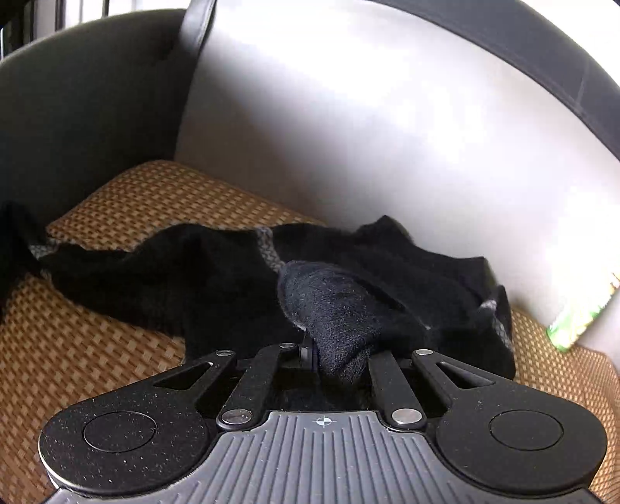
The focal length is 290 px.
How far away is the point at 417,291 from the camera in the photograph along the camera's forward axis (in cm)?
33.7

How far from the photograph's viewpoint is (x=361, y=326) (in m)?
0.09

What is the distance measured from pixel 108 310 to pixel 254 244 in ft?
0.57

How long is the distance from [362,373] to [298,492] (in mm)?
47

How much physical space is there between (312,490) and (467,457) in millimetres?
34

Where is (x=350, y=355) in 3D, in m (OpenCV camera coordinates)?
(0.011, 0.030, 0.086)

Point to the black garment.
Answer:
(217, 279)

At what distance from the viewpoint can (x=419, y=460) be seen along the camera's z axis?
0.158 ft

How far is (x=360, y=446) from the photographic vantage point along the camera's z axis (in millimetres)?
55

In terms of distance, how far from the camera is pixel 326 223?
43.7cm

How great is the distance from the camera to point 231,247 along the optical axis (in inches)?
11.41

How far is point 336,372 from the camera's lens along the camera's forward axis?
0.09 m

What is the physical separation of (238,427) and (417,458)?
0.137ft

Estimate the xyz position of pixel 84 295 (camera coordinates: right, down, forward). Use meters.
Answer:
(-0.243, 0.036, 0.227)

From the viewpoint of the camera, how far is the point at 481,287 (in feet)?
1.18
